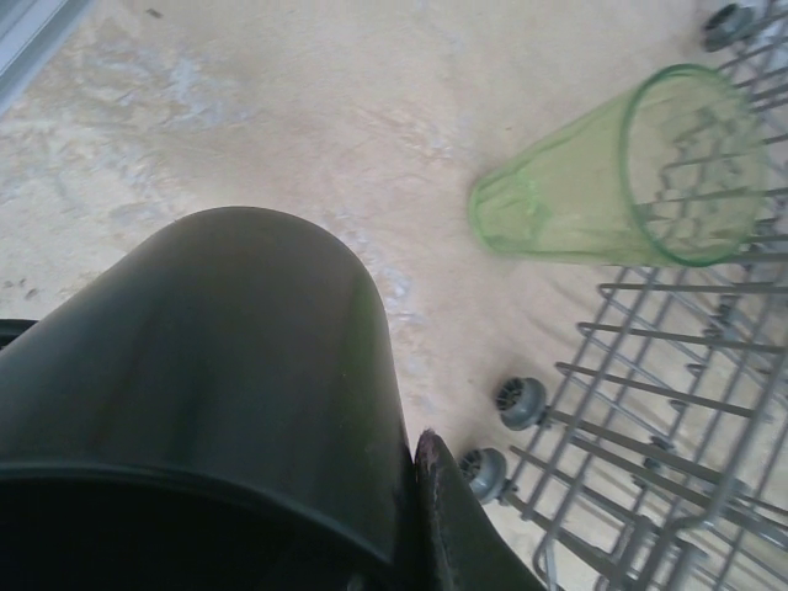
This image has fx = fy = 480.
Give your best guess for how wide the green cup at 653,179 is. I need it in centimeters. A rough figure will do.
~7 cm
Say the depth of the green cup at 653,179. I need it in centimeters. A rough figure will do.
~25 cm
